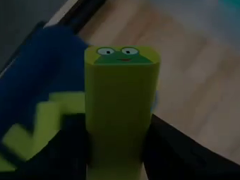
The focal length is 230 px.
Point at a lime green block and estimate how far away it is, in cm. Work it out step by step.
Pixel: (120, 110)
Edges: (85, 125), (149, 125)
Size in pixels = 149 - 85 = 64 px
Actual size ≈ 2.4 cm
Distance = focal length * actual size / size in pixels = 230 * 2.4 / 64 = 8.6 cm
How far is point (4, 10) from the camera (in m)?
1.43
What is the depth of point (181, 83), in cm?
26.2
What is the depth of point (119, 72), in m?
0.08
